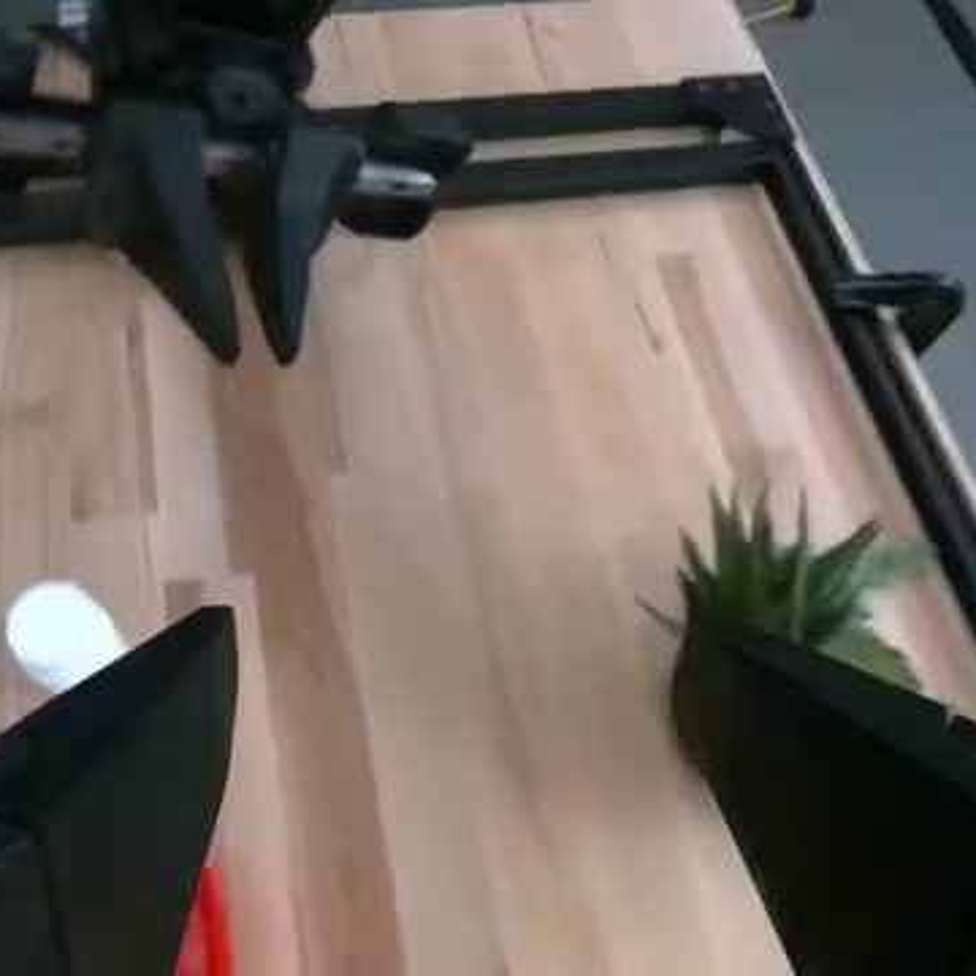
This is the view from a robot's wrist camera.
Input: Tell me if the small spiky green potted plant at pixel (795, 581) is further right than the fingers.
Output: yes
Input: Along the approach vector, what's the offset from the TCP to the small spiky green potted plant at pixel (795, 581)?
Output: 216 mm in the pointing direction.
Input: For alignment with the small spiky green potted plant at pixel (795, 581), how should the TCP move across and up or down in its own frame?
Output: Shift 150 mm to the right and 100 mm down.
